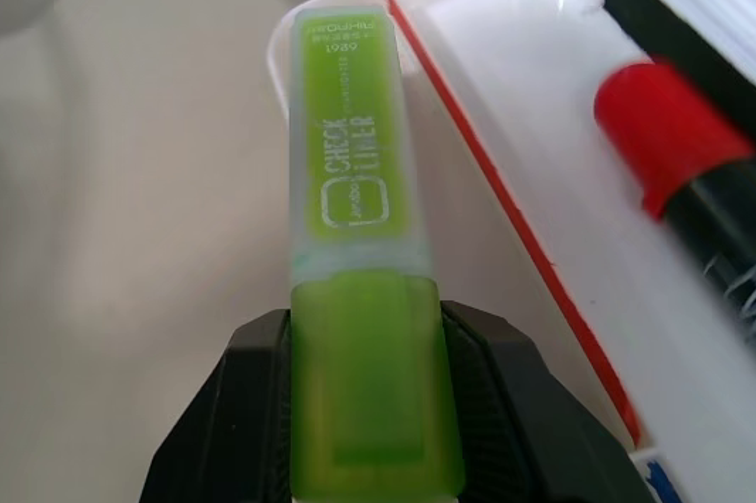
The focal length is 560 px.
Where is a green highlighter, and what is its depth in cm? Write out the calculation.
Location: (360, 292)
Endpoints: (292, 259), (430, 258)
Size in the image = sqrt((430 - 292)**2 + (259 - 258)**2) = 138 px
Actual size ~ 2.3 cm
Depth = focal length * actual size / size in the image = 560 * 2.3 / 138 = 9.3 cm
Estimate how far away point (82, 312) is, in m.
0.160
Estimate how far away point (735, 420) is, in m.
0.094
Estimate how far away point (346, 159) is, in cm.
10.4
